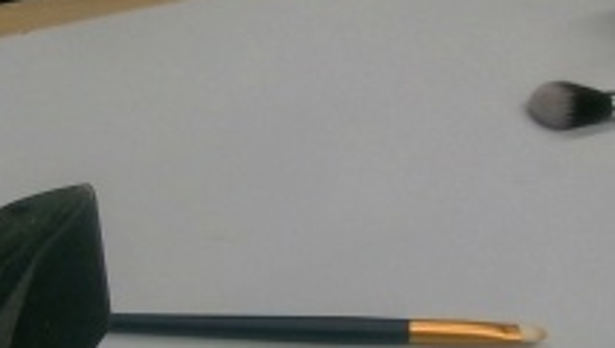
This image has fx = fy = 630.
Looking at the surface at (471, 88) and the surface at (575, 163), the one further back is the surface at (471, 88).
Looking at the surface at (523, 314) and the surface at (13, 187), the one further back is the surface at (13, 187).
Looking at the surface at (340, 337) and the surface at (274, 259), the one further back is the surface at (274, 259).
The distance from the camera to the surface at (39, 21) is 42.2 centimetres.
